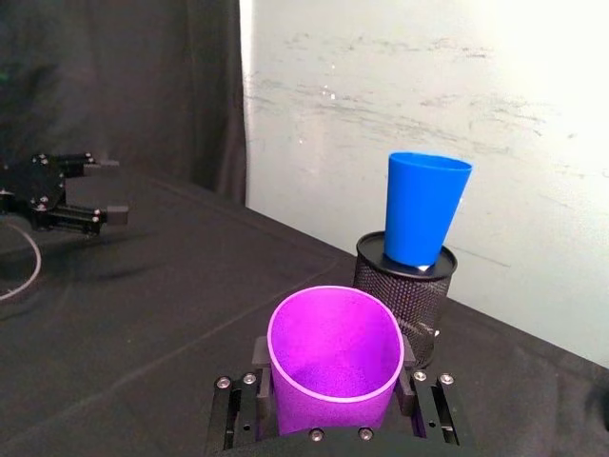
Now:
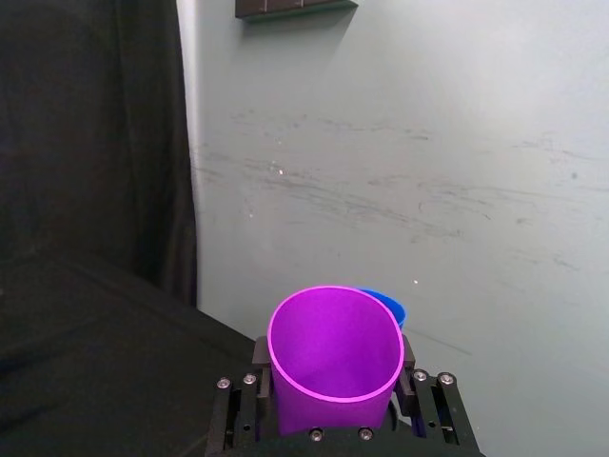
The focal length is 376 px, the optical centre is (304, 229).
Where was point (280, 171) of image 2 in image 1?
[332, 96]
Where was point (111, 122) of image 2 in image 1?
[174, 45]
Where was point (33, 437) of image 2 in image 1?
[146, 282]
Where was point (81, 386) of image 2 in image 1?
[173, 255]
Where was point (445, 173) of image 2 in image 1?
[499, 91]
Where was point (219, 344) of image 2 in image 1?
[282, 236]
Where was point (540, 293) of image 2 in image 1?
[584, 206]
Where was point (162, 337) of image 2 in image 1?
[232, 229]
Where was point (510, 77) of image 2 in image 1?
out of view
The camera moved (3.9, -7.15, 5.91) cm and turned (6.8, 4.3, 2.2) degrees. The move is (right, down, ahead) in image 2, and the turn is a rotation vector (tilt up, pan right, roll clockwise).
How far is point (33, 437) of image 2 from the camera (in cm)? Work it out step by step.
Match in image 1: (146, 282)
Lens distortion: small
Corrected for the turn = (146, 282) rotated by (-6.8, -4.3, -2.2) degrees = (110, 338)
Parallax in y = 338 - 437 = -99 px
Pixels from centre = 338 - 229 = 109 px
Depth = (focal length * move down - pixels from centre * move ahead) / parallax = (376 * (-7.15) - 109 * 5.91) / (-99) = (-2688.4 - 644.19) / (-99) = -3332.59 / (-99) = 33.7 cm
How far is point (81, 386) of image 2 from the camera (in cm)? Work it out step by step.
Match in image 1: (173, 255)
Lens distortion: small
Corrected for the turn = (173, 255) rotated by (-6.8, -4.3, -2.2) degrees = (140, 308)
Parallax in y = 308 - 386 = -78 px
Pixels from centre = 308 - 229 = 79 px
Depth = (focal length * move down - pixels from centre * move ahead) / parallax = (376 * (-7.15) - 79 * 5.91) / (-78) = (-2688.4 - 466.89) / (-78) = -3155.29 / (-78) = 40.5 cm
